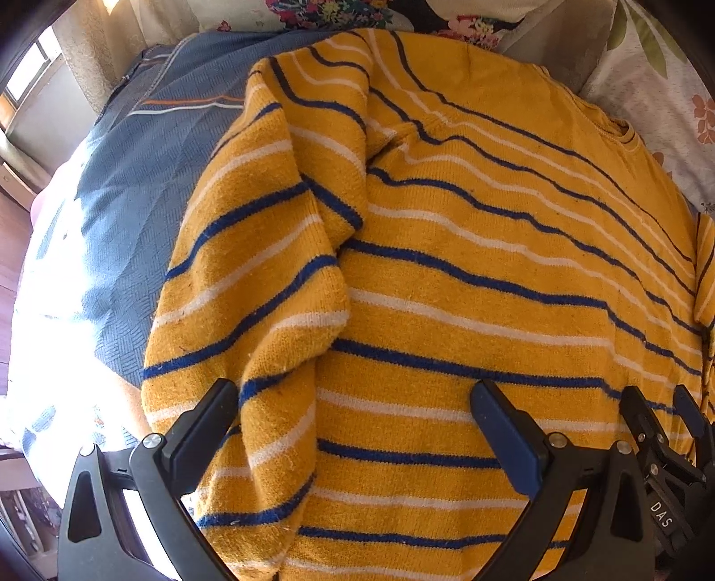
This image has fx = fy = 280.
**Could you estimate how far point x=582, y=249 is from the camera, in centimeters? Round it.**
12cm

**From this vantage point, how far off is point x=192, y=347, in centimeters? Round it.**
10cm

**If you stretched a string from point x=219, y=355 straight to point x=532, y=324, how long would it be, in centimeters? Round it.**
13cm

**In this picture, how far from the camera is point x=532, y=324, in centimeters? Round it.**
11cm

**How far is point x=219, y=355 from where the picture was taken, in centimeters? Round it.**
10cm

**Where along the depth axis is point x=390, y=160, counting from the camera, in centimeters? Round it.**
12cm

